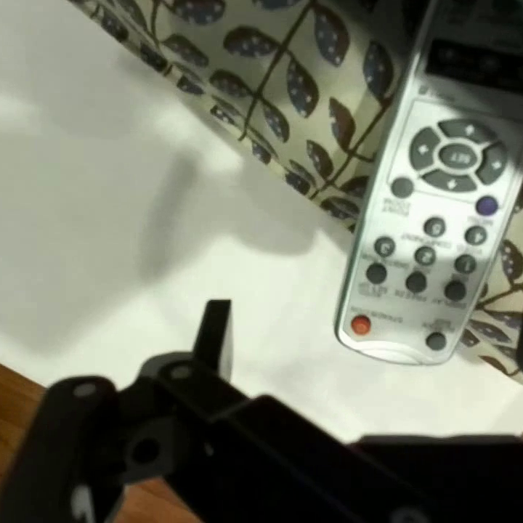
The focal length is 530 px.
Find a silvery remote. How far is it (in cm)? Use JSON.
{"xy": [481, 75], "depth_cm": 16.1}
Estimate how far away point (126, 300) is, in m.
0.34
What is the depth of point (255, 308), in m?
0.34
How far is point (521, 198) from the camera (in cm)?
19.0
